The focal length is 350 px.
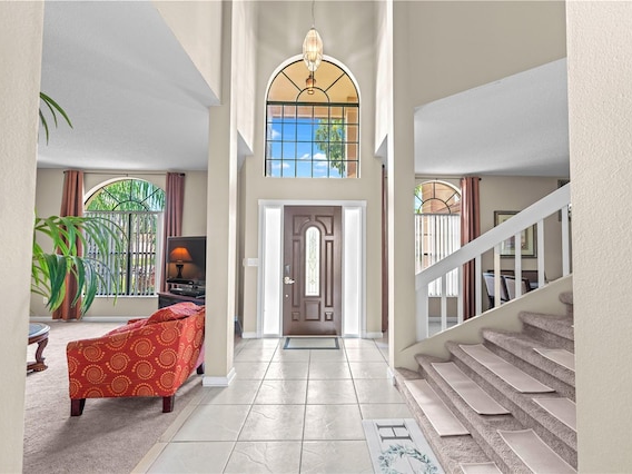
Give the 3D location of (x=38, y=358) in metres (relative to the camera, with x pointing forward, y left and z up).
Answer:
(3.92, 3.03, -1.33)

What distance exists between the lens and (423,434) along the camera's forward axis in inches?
97.1

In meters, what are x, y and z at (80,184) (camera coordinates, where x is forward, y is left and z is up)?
(6.65, 4.37, 0.98)

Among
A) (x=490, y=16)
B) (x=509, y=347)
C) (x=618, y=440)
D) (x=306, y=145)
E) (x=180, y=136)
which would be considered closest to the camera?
(x=618, y=440)

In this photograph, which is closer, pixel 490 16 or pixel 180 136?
pixel 490 16

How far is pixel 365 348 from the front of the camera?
186 inches

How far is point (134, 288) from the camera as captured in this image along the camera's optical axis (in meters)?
6.83

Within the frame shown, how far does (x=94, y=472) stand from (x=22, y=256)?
6.15 ft

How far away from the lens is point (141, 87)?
3.36 metres

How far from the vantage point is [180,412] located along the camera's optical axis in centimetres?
290

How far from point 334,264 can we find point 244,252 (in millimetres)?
1415

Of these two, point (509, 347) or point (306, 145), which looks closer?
point (509, 347)

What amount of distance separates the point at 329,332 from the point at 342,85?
3.95 m

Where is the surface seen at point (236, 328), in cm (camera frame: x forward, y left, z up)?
(593, 133, -154)

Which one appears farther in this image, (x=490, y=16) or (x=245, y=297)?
(x=245, y=297)

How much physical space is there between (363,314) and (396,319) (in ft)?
6.08

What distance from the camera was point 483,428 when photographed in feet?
6.76

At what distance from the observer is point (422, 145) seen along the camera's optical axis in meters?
4.94

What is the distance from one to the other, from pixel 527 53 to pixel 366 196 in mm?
2846

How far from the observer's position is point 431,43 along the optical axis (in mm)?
3464

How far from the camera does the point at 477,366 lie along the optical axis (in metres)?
2.70

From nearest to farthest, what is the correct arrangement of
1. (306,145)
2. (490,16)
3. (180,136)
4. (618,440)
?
(618,440) < (490,16) < (180,136) < (306,145)

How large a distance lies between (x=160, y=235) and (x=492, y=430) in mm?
6428
